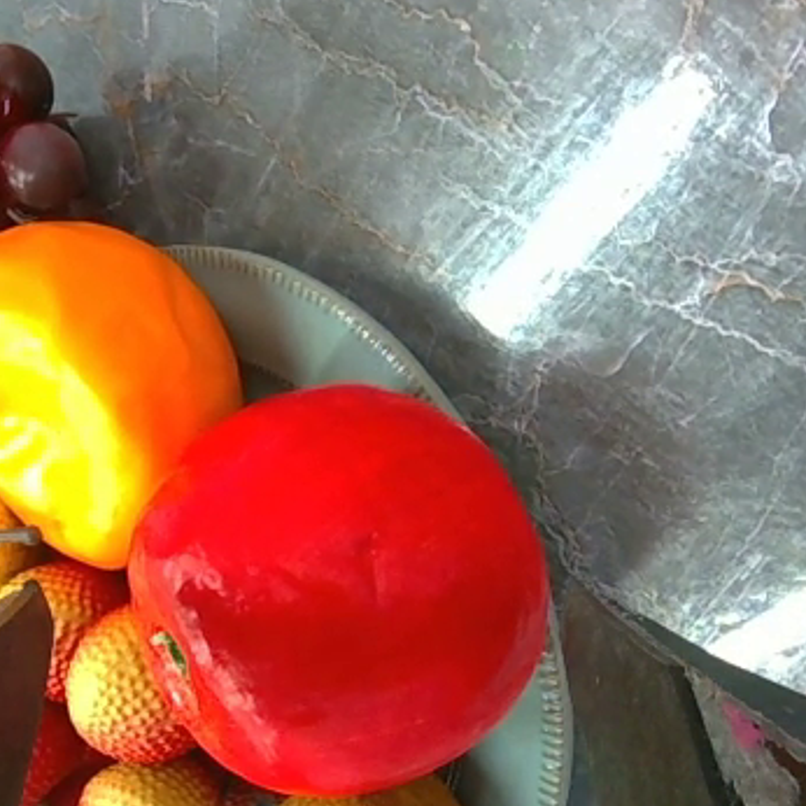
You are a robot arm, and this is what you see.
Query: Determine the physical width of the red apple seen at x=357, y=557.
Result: It measures about 6.6 centimeters.
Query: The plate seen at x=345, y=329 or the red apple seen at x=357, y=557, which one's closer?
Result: It looks like the red apple is nearer.
